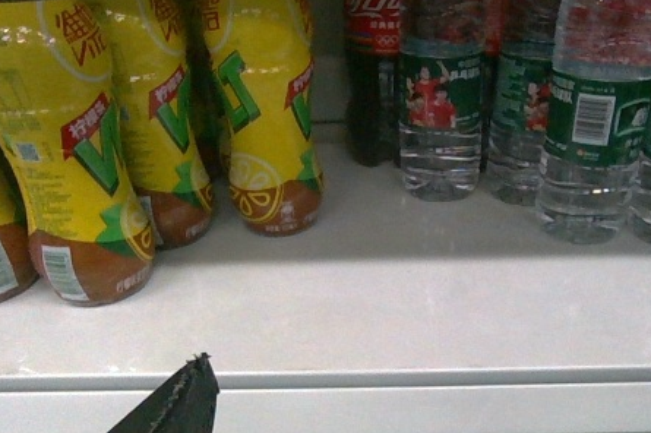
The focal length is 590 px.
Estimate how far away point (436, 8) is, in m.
0.40
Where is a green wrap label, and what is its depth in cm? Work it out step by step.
Pixel: (597, 123)
Opposite edges: (550, 114), (645, 125)
Apparent size = √((645 − 550)² + (125 − 114)²) = 96 px
True size ≈ 5.9 cm
Distance from the camera = focal length × true size ÷ apparent size = 590 × 5.9 ÷ 96 = 36.3 cm
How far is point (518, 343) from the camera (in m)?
0.32
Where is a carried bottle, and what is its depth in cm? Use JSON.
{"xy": [613, 9], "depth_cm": 33.8}
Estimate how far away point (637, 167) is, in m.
0.39
